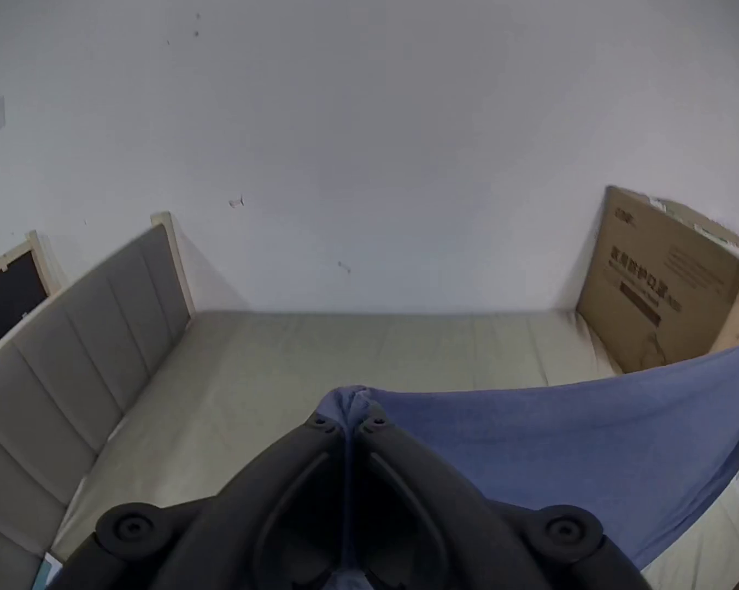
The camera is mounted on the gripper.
- nearer the camera, point (201, 444) or point (194, 362): point (201, 444)
- point (552, 127) camera range: 76.0 centimeters
- estimated depth of point (479, 242): 95.9 centimeters
- range to point (274, 178): 84.7 centimeters
- point (229, 74) depth (from camera): 67.4 centimeters
